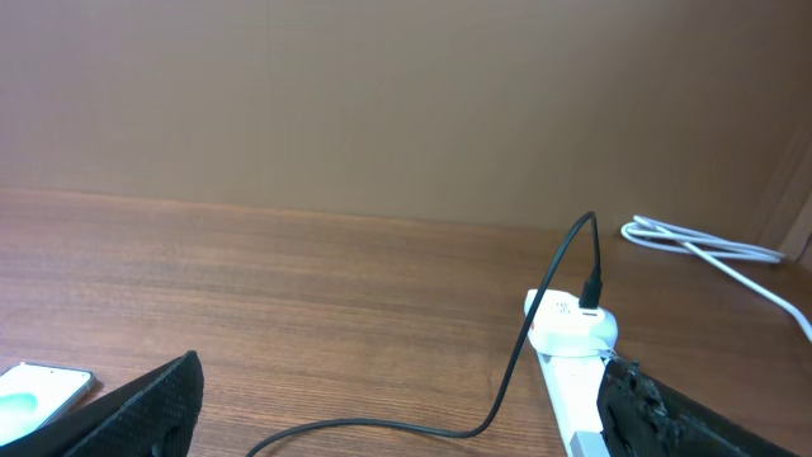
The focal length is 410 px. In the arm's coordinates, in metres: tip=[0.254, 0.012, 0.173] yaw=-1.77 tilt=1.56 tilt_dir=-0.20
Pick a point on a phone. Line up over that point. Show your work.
Phone: pixel (43, 389)
Going straight down, the gripper lands: below the picture
Offset right in the picture: about -0.256 m
Offset up in the picture: about 0.149 m
Picture right, in the arm's axes = (cos(yaw), sin(yaw)) = (cos(-1.77), sin(-1.77)) = (-0.198, -0.980)
Picture up, in the arm's axes = (-sin(yaw), cos(yaw)) = (0.980, -0.198)
Move = offset right * picture right + offset up * picture up = -0.256 * (-0.198, -0.980) + 0.149 * (0.980, -0.198) = (0.197, 0.221) m
Goal = tip + move = (0.254, 0.012) + (0.197, 0.221) = (0.451, 0.233) m
Length of the move = sqrt(0.197^2 + 0.221^2) = 0.296 m
Lined up before the move (within 0.02 m)? 0.296 >= 0.02, so no
